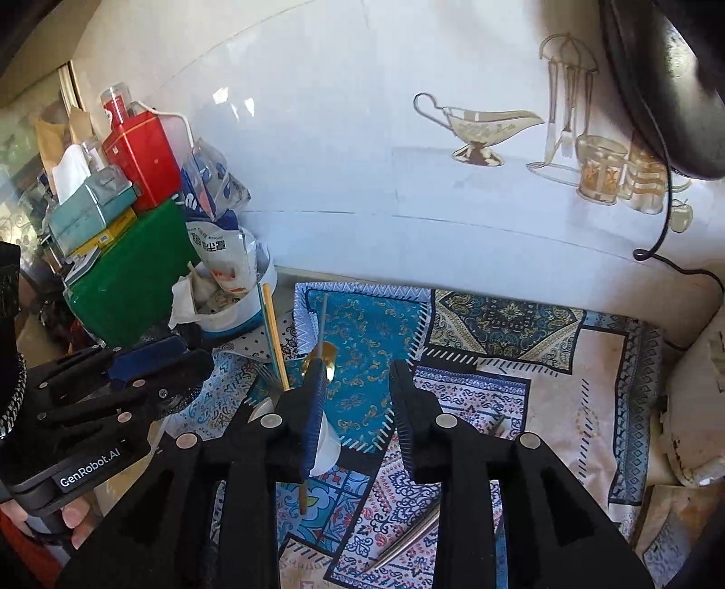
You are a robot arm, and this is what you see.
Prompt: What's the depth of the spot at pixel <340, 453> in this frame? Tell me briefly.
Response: Close to 12.6 inches.

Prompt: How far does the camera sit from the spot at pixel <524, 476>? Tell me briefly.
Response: Close to 2.0 inches.

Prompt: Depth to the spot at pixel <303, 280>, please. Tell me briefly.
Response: The depth is 20.2 inches.

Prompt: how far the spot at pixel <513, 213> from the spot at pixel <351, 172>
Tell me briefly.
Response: Around 8.0 inches.

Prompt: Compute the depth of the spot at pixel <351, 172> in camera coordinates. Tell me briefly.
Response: It's about 12.9 inches away.

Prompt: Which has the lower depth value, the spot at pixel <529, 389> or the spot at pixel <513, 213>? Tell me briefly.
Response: The spot at pixel <513, 213> is in front.

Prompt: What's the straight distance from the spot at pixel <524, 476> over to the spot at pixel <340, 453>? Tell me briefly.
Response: About 12.4 inches, straight-line.

